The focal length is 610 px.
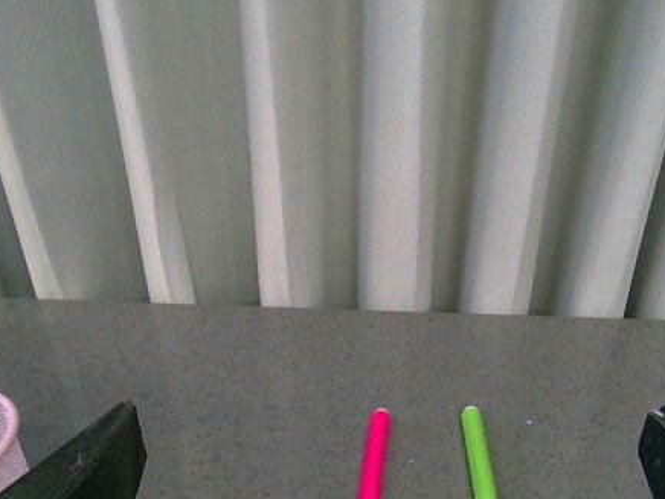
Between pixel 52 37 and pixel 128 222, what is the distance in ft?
0.672

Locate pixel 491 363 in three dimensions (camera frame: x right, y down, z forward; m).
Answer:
(0.149, 0.107, 0.563)

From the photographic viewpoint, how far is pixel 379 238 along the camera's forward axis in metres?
0.627

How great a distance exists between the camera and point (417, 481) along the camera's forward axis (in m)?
0.431

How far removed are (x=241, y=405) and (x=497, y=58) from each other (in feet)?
1.237

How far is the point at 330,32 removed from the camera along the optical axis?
56.6 centimetres

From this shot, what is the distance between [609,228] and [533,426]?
224 mm

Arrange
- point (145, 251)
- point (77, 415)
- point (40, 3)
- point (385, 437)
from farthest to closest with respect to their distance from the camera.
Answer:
point (145, 251) > point (40, 3) > point (77, 415) > point (385, 437)

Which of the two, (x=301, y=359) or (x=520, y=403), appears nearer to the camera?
(x=520, y=403)

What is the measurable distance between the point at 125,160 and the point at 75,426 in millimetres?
251

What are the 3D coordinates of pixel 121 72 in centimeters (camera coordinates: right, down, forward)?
(-18.5, -15.4, 53.9)

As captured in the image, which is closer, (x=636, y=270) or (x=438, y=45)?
(x=438, y=45)

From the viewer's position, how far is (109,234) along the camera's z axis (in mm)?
677

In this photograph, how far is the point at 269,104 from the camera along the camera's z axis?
21.69 inches

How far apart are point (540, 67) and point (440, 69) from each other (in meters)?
0.084

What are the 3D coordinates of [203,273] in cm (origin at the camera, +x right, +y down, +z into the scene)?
(-14.2, 2.8, 67.1)

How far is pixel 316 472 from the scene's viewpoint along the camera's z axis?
0.440 m

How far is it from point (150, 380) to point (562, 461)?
0.354 m

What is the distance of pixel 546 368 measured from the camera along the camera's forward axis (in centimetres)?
55.4

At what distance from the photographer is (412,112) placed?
0.548 meters

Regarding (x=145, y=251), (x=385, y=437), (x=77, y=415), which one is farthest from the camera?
(x=145, y=251)

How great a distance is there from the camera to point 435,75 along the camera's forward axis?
0.537m

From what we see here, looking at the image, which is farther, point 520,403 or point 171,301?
point 171,301
